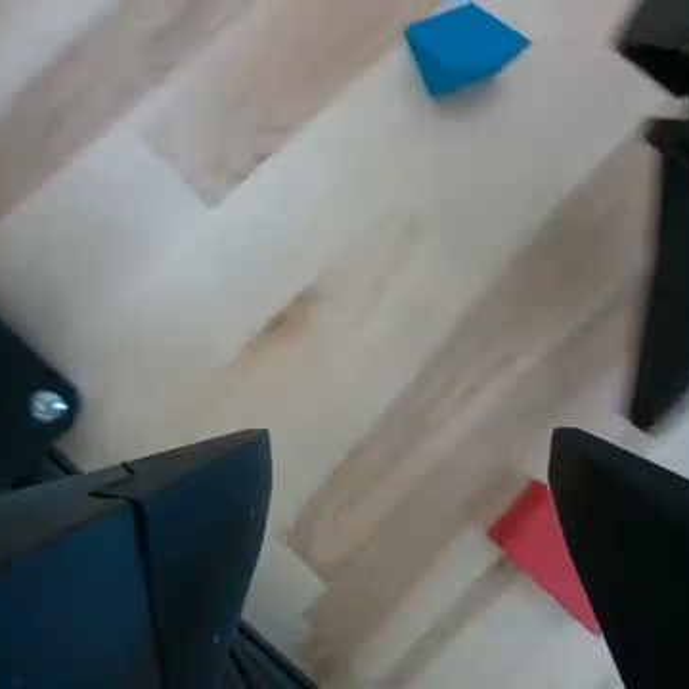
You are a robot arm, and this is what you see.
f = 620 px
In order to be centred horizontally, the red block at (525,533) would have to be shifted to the left.
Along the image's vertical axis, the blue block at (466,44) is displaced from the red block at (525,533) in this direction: up.
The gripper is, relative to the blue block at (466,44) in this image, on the left.
